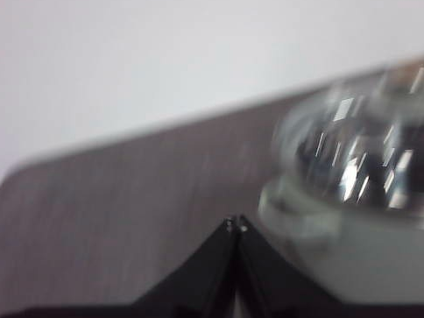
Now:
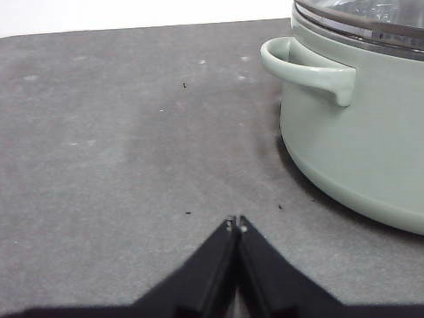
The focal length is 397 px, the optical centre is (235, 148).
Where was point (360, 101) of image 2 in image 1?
[343, 244]
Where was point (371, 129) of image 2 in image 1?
[357, 266]
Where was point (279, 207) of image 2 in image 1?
out of view
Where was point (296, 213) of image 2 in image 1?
out of view
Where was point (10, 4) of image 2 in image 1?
[27, 127]
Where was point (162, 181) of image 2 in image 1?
hidden
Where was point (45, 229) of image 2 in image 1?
out of view
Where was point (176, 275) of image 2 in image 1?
on the gripper
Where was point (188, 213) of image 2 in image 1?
out of view
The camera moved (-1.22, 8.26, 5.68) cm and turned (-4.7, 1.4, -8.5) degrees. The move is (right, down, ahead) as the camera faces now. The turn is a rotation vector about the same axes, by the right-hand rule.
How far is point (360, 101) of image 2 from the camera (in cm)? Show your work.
Match in image 1: (343, 244)
Lens distortion: small
Corrected for the turn = (343, 244) rotated by (4.7, -1.4, 8.5) degrees = (318, 224)
Shift in y = 224 - 101 = 123 px
Pixels from centre = 224 - 148 = 76 px
Depth = (focal length * move down - pixels from centre * move ahead) / shift = (397 * 8.26 - 76 * 5.68) / 123 = (3279.22 - 431.68) / 123 = 2847.54 / 123 = 23.2 cm
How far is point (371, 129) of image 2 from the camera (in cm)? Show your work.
Match in image 1: (357, 266)
Lens distortion: small
Corrected for the turn = (357, 266) rotated by (4.7, -1.4, 8.5) degrees = (328, 246)
Shift in y = 246 - 129 = 117 px
Pixels from centre = 246 - 148 = 98 px
Depth = (focal length * move down - pixels from centre * move ahead) / shift = (397 * 8.26 - 98 * 5.68) / 117 = (3279.22 - 556.64) / 117 = 2722.58 / 117 = 23.3 cm
